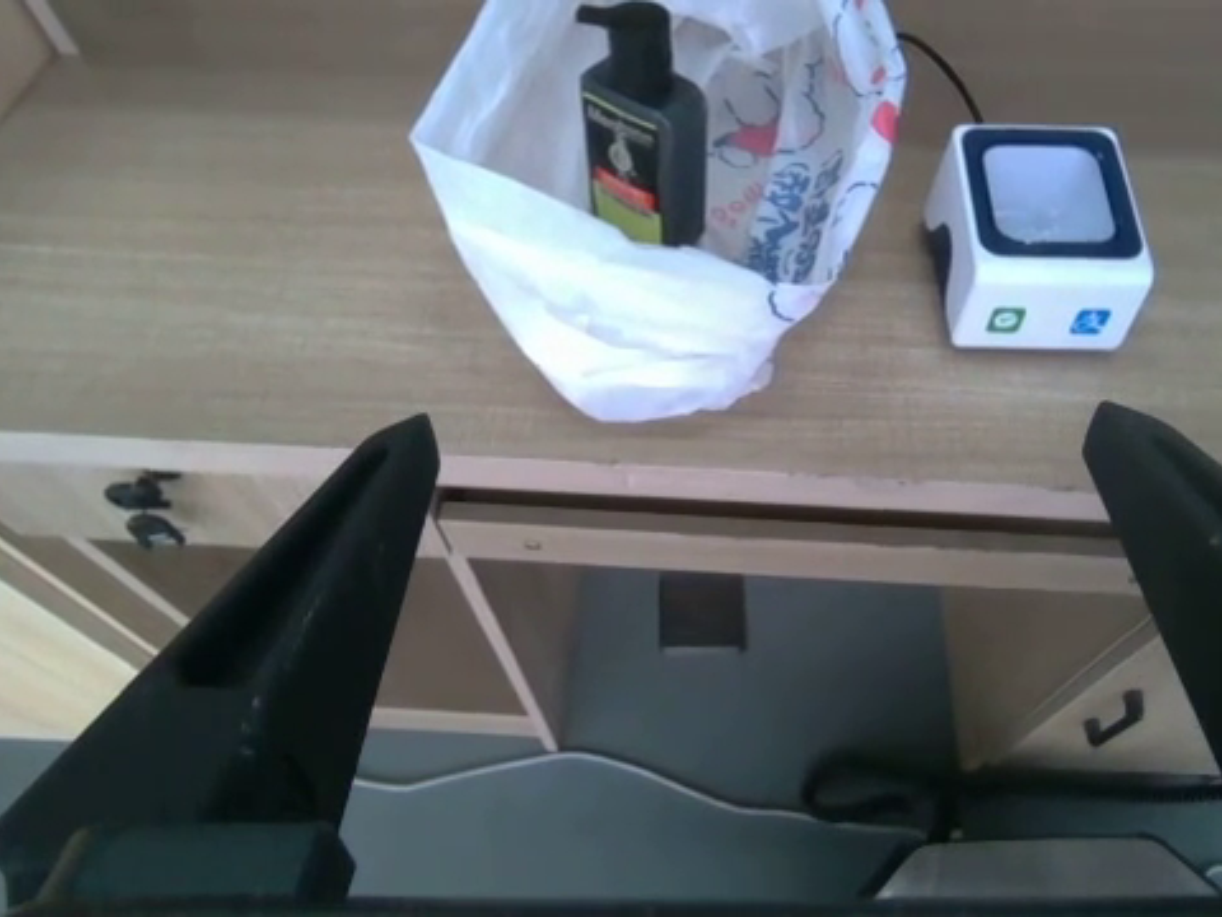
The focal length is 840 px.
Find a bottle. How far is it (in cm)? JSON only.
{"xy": [642, 100], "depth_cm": 40.6}
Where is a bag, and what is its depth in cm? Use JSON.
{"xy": [647, 327], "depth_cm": 38.7}
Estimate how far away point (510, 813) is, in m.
0.987
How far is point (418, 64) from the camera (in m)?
0.588
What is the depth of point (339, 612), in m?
0.095
